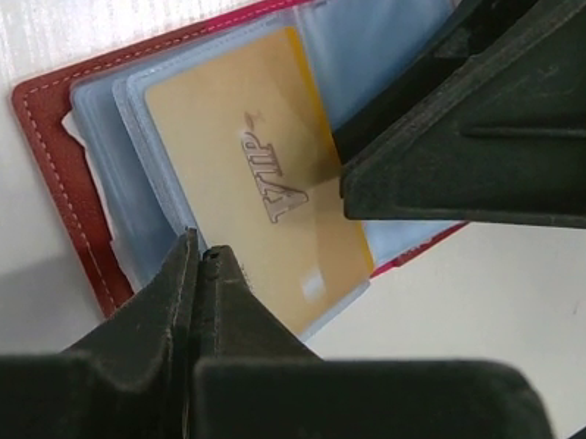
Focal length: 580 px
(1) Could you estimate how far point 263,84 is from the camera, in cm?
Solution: around 16.1 cm
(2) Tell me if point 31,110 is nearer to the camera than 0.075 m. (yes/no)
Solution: no
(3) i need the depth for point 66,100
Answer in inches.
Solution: around 5.7 in
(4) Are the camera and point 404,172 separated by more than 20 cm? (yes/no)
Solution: no
